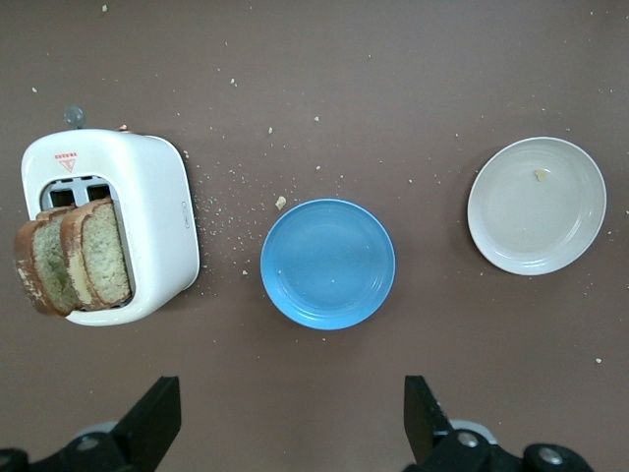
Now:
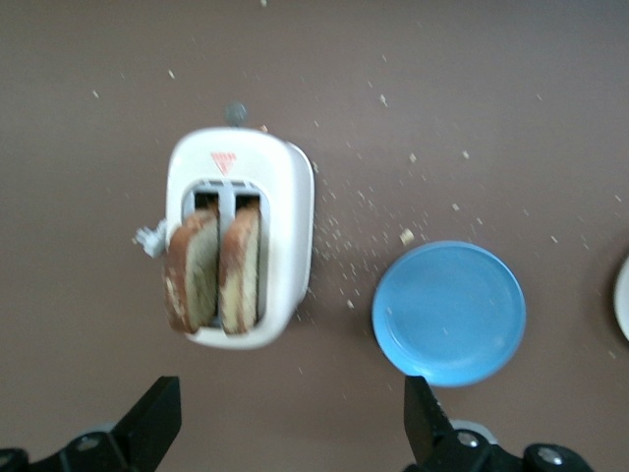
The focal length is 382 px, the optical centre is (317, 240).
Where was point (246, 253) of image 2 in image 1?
[88, 235]
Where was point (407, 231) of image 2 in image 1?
[280, 197]
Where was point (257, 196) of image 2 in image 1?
[106, 185]
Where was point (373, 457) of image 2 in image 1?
[297, 406]
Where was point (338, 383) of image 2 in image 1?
[250, 345]
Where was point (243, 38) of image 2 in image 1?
[94, 46]
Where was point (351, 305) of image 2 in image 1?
[245, 273]
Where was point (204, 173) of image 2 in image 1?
[53, 174]
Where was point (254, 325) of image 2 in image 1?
[127, 300]
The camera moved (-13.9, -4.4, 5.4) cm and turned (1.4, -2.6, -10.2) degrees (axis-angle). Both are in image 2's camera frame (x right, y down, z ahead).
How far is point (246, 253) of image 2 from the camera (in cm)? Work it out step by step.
Same point in image 1: (88, 235)
Lens distortion: small
With the camera's turn undone = (88, 235) rotated by (-1.4, 2.6, 10.2) degrees = (115, 206)
Shift in x = 115 − 246 = -131 px
Pixels from centre = 115 − 317 = -202 px
Depth = (focal length × move right − pixels from centre × move ahead) / shift = (382 × (-13.9) − (-202) × 5.4) / (-131) = (-5309.8 − (-1090.8)) / (-131) = -4219 / (-131) = 32.2 cm
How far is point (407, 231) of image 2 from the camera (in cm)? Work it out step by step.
Same point in image 1: (280, 197)
Lens distortion: small
With the camera's turn undone = (280, 197) rotated by (-1.4, 2.6, 10.2) degrees = (305, 202)
Shift in x = 305 − 407 = -102 px
Pixels from centre = 305 − 317 = -12 px
Depth = (focal length × move right − pixels from centre × move ahead) / shift = (382 × (-13.9) − (-12) × 5.4) / (-102) = (-5309.8 − (-64.8)) / (-102) = -5245 / (-102) = 51.4 cm
